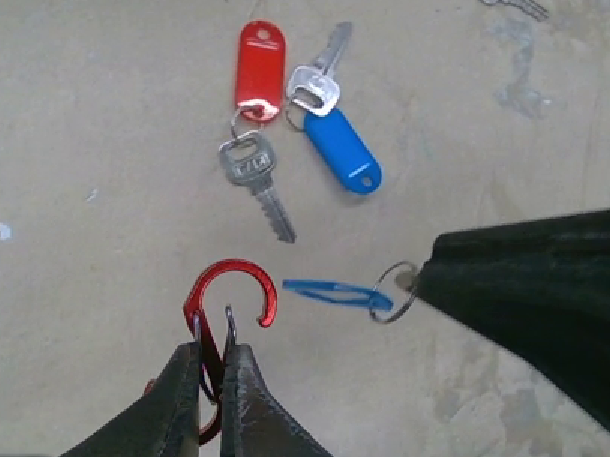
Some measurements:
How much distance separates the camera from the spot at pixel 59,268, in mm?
about 225 mm
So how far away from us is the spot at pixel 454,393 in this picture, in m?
about 0.292 m
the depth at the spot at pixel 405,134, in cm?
about 30.0 cm
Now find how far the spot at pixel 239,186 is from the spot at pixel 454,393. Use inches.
about 5.8 in
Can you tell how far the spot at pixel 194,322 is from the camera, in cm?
about 14.4 cm
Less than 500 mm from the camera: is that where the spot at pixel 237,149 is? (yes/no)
yes
